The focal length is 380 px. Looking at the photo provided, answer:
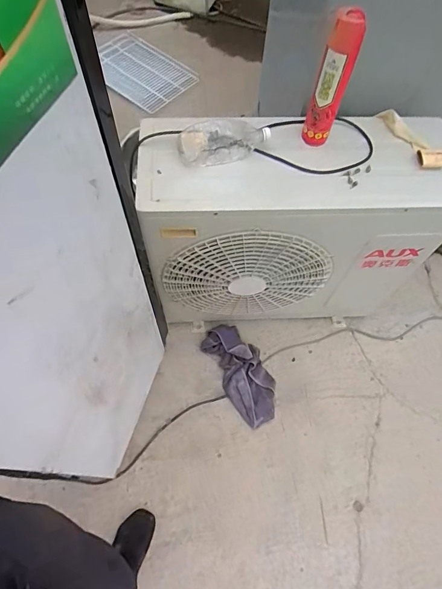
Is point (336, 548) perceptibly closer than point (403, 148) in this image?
No

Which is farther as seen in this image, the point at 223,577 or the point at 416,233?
the point at 223,577

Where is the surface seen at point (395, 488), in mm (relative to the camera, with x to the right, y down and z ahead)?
(571, 636, 1251)

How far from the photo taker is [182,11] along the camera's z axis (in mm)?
2335

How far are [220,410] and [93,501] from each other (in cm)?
48.8

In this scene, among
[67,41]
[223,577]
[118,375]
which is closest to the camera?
[67,41]

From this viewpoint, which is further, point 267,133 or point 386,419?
point 386,419

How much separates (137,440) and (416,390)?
1012mm

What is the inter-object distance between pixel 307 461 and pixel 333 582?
0.332m

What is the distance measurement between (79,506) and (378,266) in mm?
1183

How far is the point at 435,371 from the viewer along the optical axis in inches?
56.73

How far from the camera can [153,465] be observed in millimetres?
1236

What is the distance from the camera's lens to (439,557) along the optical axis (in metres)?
1.171

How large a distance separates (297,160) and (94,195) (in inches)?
21.50

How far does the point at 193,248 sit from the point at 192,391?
590 mm

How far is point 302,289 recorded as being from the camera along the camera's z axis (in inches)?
47.78

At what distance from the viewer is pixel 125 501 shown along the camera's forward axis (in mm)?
1209

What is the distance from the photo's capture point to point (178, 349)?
1.397m

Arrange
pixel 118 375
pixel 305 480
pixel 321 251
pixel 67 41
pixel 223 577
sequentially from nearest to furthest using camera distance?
pixel 67 41
pixel 118 375
pixel 321 251
pixel 223 577
pixel 305 480

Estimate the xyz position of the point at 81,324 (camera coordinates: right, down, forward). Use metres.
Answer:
(-0.236, 0.050, 0.644)

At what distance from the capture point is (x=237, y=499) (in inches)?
47.57

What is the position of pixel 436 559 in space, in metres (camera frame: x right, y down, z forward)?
(0.660, 0.812, 1.168)

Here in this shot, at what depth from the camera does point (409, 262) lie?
111.3cm
